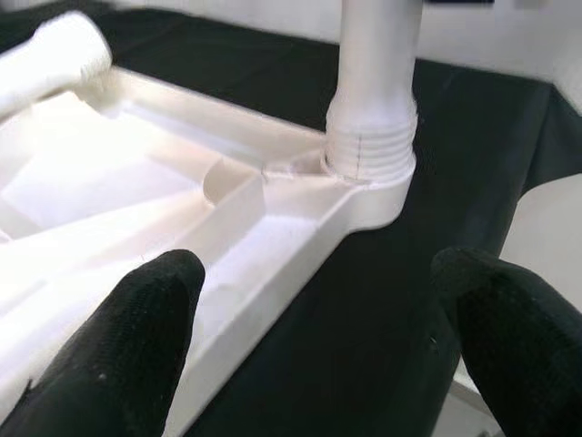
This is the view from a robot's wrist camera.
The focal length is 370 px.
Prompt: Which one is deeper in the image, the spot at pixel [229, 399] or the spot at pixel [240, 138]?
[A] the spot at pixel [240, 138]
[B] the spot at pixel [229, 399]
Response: A

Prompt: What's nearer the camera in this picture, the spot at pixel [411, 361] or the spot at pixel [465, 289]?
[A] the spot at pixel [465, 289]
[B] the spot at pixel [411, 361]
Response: A

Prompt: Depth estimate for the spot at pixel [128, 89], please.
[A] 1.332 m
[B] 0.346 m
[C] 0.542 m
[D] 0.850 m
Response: B

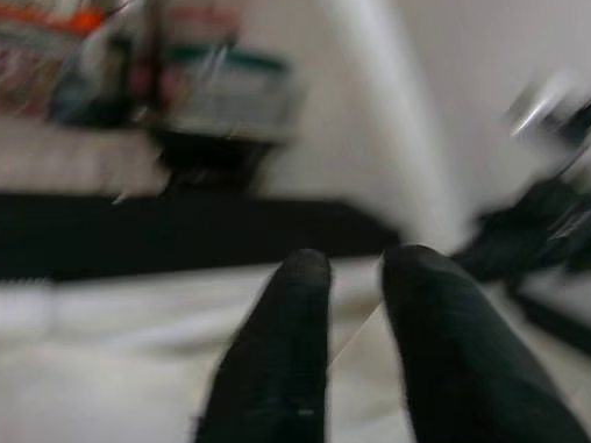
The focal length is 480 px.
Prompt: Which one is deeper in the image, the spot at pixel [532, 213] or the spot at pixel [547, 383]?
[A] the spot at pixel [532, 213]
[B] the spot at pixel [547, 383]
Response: A

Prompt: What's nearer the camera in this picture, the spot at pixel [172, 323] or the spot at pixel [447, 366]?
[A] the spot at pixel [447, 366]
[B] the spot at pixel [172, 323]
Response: A

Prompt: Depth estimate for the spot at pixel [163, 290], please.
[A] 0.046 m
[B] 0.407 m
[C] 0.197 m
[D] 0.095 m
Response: B

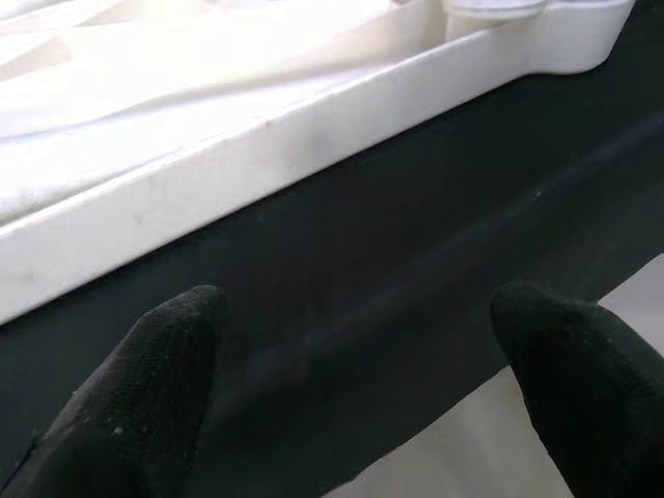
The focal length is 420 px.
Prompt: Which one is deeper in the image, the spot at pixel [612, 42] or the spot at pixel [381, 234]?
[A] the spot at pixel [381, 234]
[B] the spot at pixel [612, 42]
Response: B

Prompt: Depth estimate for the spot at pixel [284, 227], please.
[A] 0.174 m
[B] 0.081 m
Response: A

